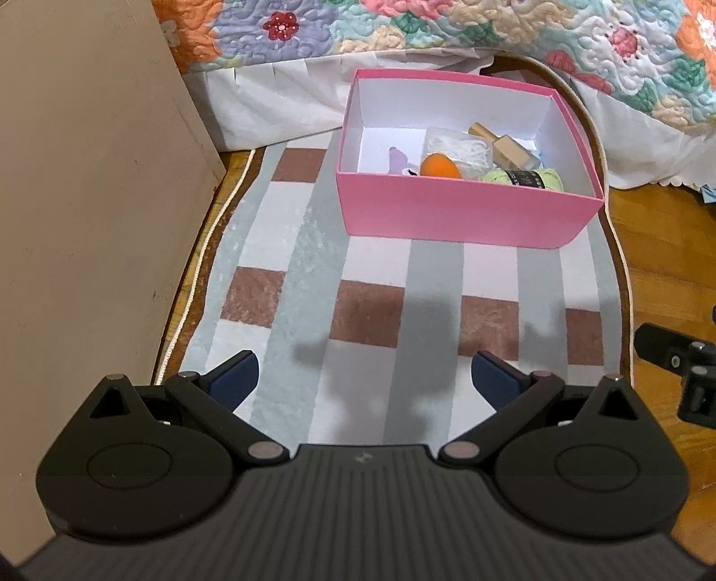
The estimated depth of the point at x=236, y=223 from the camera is 16.1 in.
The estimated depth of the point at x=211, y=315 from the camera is 13.9 in.
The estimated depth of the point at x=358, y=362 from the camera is 12.8 in.
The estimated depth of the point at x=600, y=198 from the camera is 10.8 in.
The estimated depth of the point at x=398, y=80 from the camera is 15.2 in.
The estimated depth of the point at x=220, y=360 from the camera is 13.0 in.
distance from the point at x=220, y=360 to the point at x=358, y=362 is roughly 5.9 in
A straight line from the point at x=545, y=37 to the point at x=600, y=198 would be 8.8 in long.
